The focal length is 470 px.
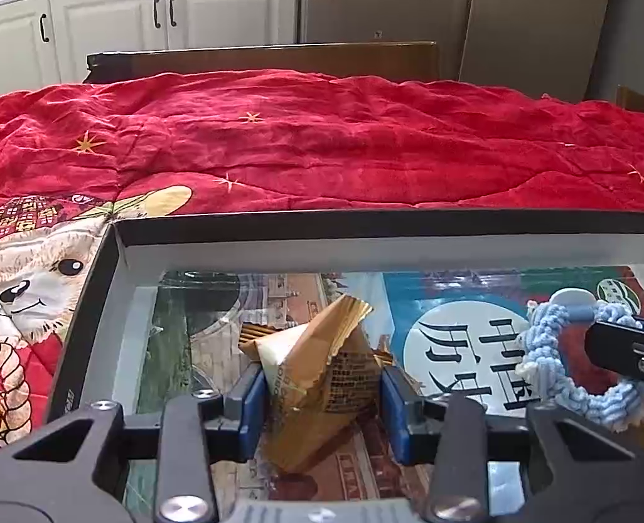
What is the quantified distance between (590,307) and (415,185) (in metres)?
0.151

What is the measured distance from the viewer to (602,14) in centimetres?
110.1

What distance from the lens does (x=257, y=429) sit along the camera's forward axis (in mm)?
115

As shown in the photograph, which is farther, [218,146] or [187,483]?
[218,146]

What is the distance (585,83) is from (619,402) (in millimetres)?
1470

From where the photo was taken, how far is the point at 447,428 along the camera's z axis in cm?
8.7

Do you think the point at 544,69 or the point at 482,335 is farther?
the point at 544,69

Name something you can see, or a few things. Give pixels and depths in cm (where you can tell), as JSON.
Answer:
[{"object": "shallow black tray", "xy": [391, 226], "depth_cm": 21.7}, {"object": "gold snack packet", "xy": [321, 372], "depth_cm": 13.4}, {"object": "hair tie", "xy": [567, 365]}]

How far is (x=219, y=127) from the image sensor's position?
0.341 metres

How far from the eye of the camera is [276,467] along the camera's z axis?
15.0cm

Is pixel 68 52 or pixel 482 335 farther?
pixel 68 52

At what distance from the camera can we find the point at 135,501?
0.132m

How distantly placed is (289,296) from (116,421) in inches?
5.03

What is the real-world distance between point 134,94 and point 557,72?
4.278 feet

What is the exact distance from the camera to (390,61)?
21.52 inches

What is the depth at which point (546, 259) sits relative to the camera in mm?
234

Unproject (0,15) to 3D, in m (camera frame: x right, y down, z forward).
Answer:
(-1.210, -0.928, 1.266)

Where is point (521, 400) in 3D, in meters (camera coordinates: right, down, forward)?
(0.082, 0.057, 0.174)
